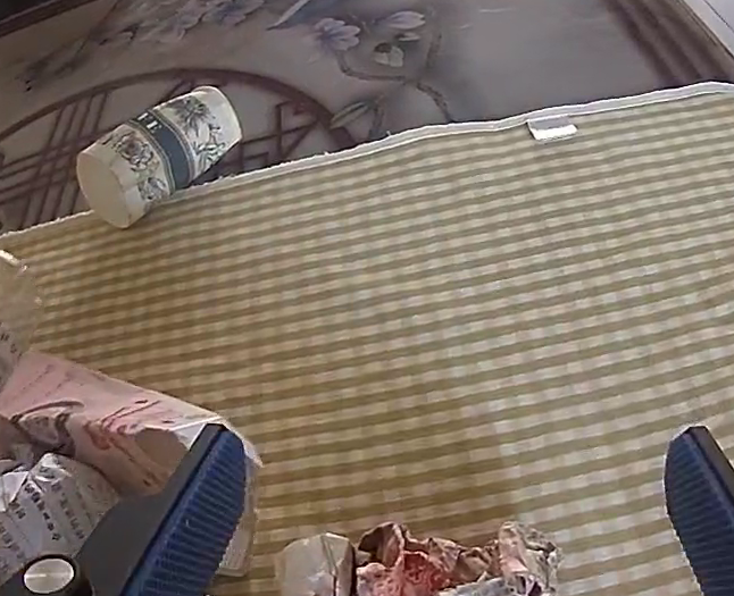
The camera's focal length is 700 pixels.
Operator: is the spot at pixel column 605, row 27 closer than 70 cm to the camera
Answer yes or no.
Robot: yes
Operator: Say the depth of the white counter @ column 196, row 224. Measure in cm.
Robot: I can't find the white counter in this picture.
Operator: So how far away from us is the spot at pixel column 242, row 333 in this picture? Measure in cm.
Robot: Roughly 33.1 cm from the viewpoint.
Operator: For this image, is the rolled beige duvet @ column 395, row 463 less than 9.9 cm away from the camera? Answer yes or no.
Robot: I can't find the rolled beige duvet in this picture.
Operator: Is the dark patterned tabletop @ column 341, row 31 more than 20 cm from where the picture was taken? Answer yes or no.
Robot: yes
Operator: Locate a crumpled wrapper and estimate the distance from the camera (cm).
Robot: column 443, row 587, 20.1 cm
